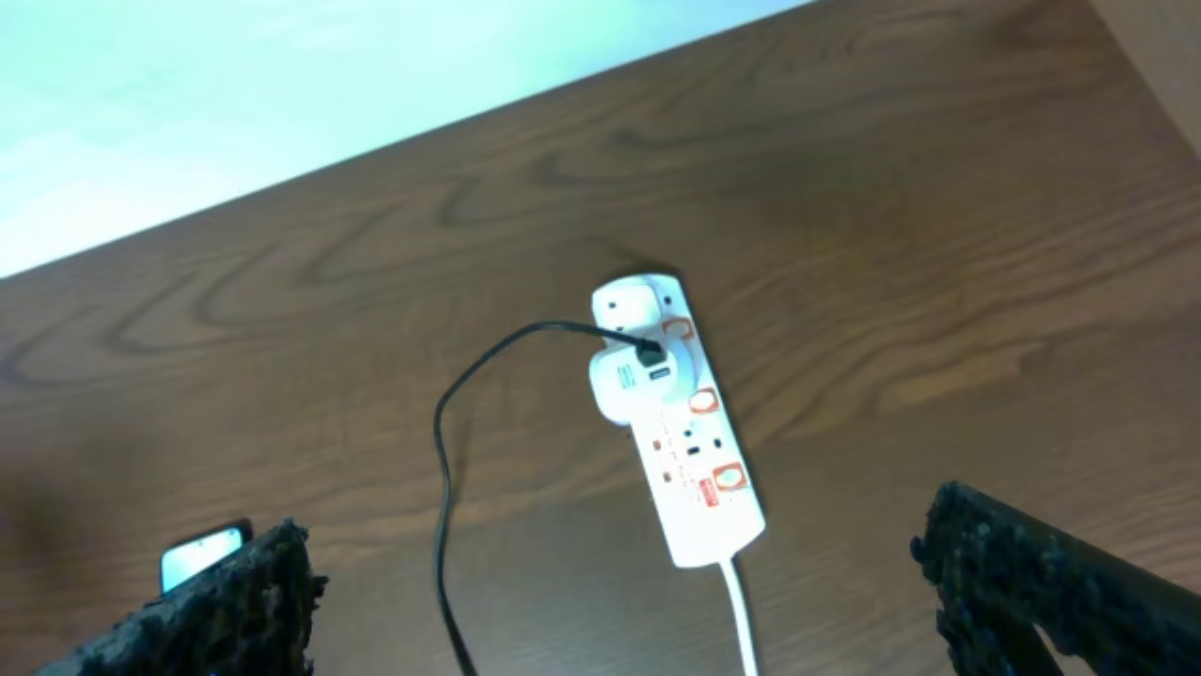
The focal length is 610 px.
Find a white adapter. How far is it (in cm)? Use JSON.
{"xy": [657, 391], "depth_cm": 40.1}
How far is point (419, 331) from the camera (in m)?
0.506
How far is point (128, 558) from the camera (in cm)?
49.0
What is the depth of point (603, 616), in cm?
41.8
